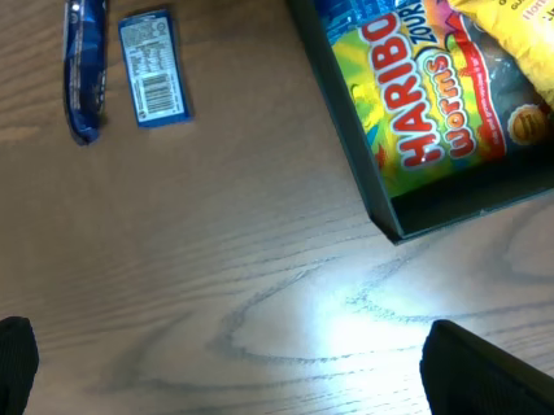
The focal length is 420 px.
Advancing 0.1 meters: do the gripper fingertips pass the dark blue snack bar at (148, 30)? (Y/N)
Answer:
N
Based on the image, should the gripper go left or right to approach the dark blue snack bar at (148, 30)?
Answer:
left
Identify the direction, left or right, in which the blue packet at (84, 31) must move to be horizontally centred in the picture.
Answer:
right
